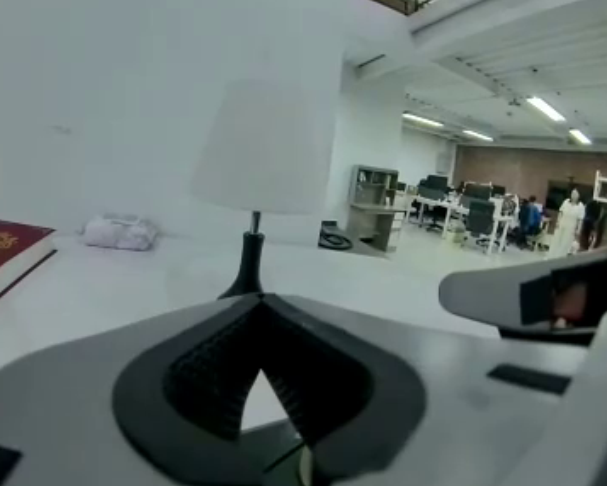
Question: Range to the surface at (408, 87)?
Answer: about 3805 mm

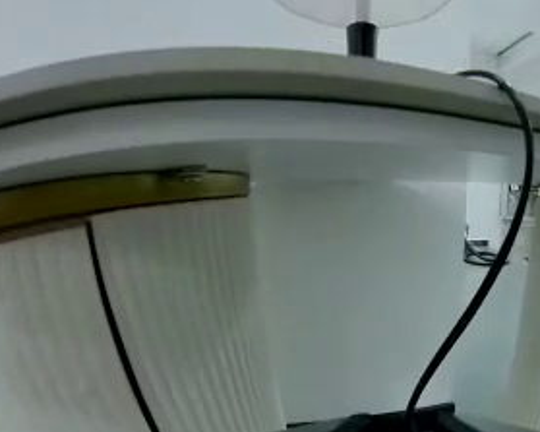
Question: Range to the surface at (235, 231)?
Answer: about 285 mm

